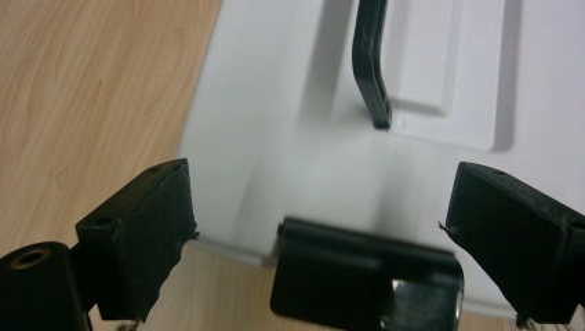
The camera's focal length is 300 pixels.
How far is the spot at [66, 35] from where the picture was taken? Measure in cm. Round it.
Maybe 31 cm.

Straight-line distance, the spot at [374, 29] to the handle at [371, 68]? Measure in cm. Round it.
1 cm or so.

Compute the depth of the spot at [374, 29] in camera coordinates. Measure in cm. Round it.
Maybe 9 cm.

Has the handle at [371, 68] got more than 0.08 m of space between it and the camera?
Yes.

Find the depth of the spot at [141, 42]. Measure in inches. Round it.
I'd say 12 in.

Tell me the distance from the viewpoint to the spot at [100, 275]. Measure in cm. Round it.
Somewhere near 6 cm.

